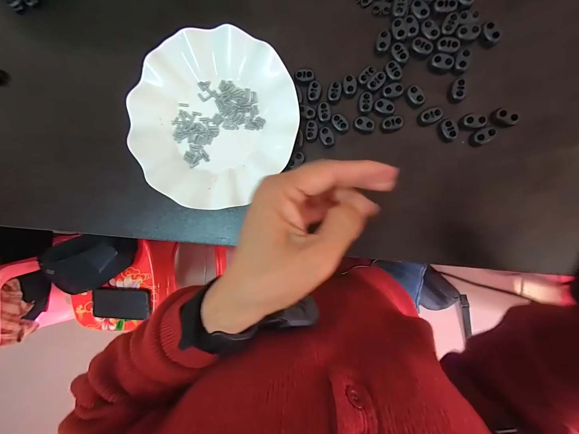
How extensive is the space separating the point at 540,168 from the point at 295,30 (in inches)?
11.46

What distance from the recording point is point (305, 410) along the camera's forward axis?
150 millimetres

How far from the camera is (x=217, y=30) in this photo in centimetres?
26.1

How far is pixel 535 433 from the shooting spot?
0.190 meters

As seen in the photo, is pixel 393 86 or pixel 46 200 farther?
pixel 46 200

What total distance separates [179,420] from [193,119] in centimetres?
27.3

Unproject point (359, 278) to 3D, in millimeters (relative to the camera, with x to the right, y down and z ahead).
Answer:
(96, 84, 350)

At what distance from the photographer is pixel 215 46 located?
0.268m

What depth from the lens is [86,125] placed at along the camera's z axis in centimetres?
62.4

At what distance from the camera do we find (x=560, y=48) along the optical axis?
0.764 ft

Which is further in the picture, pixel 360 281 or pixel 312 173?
pixel 360 281

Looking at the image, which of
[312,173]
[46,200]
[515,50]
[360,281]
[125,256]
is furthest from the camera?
[46,200]

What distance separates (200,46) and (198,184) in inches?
5.70

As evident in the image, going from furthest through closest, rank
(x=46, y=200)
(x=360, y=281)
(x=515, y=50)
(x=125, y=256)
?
1. (x=46, y=200)
2. (x=125, y=256)
3. (x=360, y=281)
4. (x=515, y=50)

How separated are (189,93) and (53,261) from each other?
63.7 centimetres

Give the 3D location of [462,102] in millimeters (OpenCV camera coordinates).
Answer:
(170, -113, 254)

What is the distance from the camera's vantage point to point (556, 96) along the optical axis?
0.237 meters

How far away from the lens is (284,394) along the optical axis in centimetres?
15.6

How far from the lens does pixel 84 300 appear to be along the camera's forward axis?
695 millimetres

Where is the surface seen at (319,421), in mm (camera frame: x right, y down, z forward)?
(17, 117, 147)

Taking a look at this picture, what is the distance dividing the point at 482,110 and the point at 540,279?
6.69 inches

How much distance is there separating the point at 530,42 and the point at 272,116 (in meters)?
0.252
